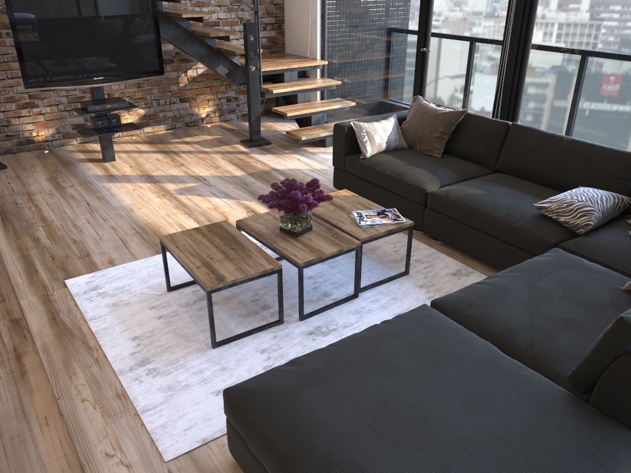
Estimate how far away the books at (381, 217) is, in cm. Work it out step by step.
Edges: (353, 219), (401, 215)
Physical size ≈ 28.1 cm
Size in pixels = √((401 − 353)² + (219 − 215)²) = 48 px
Focal length ≈ 550 px
Distance from the camera = focal length × physical size / size in pixels = 550 × 28.1 / 48 = 322.0 cm
